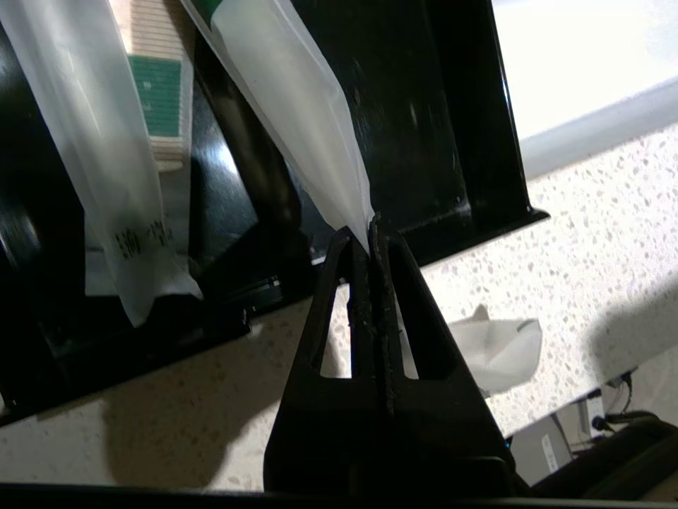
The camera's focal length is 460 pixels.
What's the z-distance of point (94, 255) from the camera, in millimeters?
178 millimeters

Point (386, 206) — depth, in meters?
0.211 meters

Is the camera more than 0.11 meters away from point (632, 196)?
yep

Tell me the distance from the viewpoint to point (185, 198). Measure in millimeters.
185 millimeters

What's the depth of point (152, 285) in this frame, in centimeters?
17.1 centimeters

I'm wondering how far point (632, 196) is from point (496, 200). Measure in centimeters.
11.1 centimeters

